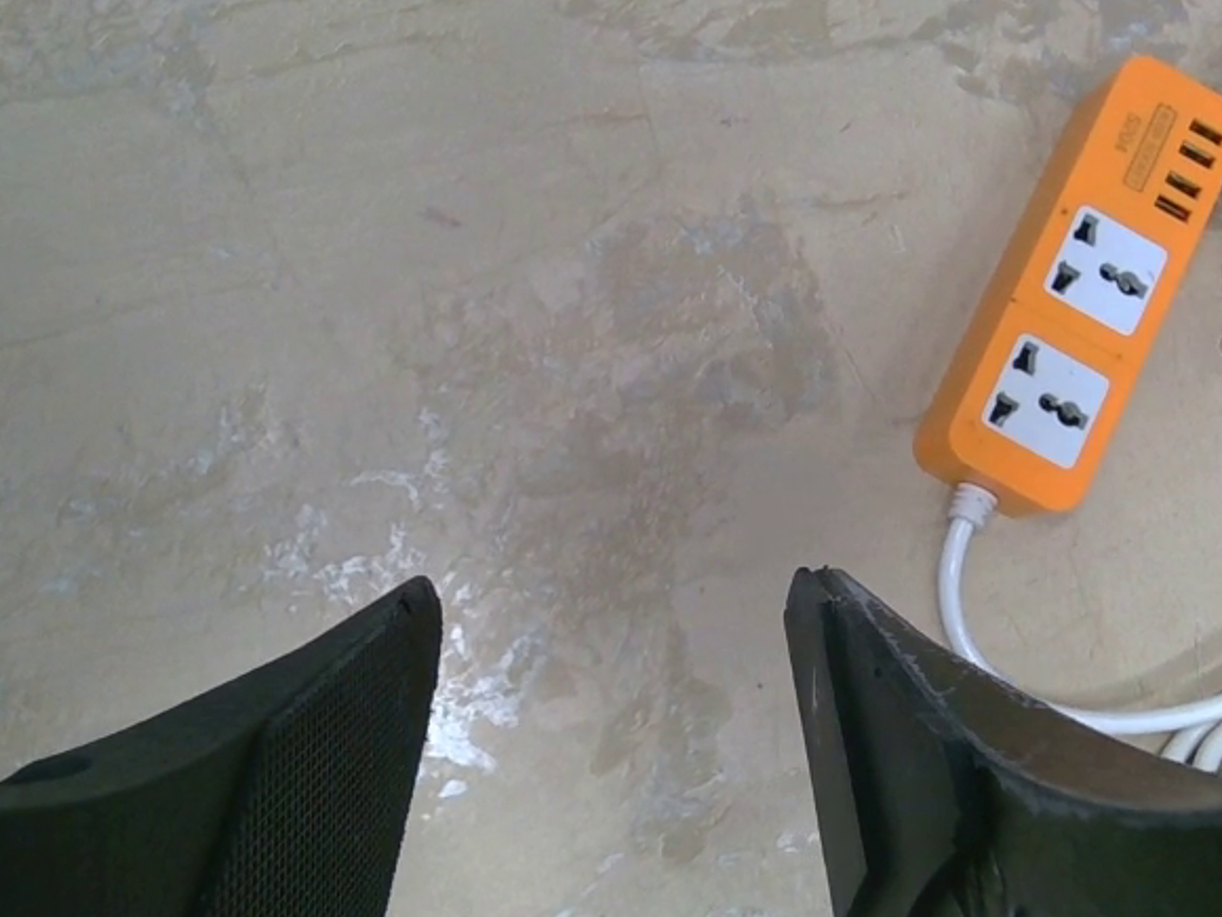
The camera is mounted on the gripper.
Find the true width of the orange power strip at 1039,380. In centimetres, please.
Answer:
5.4 centimetres
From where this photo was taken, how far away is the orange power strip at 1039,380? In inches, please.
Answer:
11.4 inches
